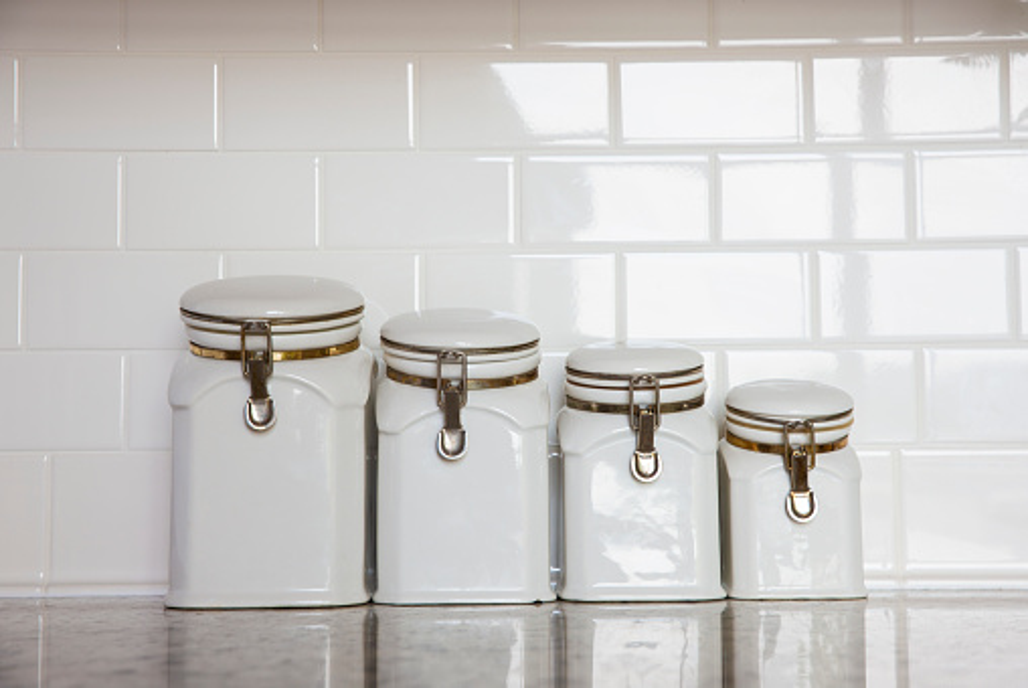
Estimate the distance from the camera to the ceramic wall tile located at <118, 102>. Round it.
Answer:
1.5 m
camera to the surface at <824, 112> distance pls
Round it.
Answer:
1.6 m
Measure the straight-line distance from the ceramic wall tile located at <118, 102> to the round ceramic lid located at <272, 300>. Round it.
Answer:
0.3 m
the round ceramic lid located at <272, 300> further than 0.82 m from cam
(Y/N)
Answer:
Y
How much distance separates the camera from the gold stripe band located at <276, 353>? Round it.
Answer:
1.4 m
How far is the surface at <794, 533> to the surface at <128, 1>? Round it.
Answer:
0.7 m
Camera-to-surface at <774, 547> range? Round it.
Answer:
1.4 m
